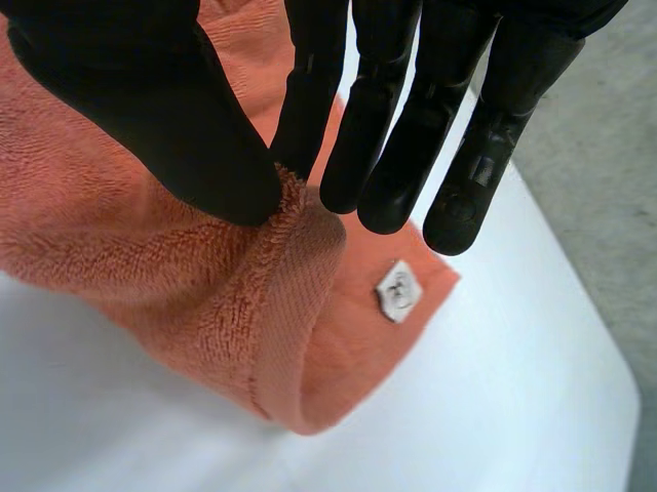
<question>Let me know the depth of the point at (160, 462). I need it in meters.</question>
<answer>0.176</answer>
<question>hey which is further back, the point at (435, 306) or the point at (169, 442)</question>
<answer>point at (435, 306)</answer>
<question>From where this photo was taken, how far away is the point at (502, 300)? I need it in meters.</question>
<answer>0.415</answer>
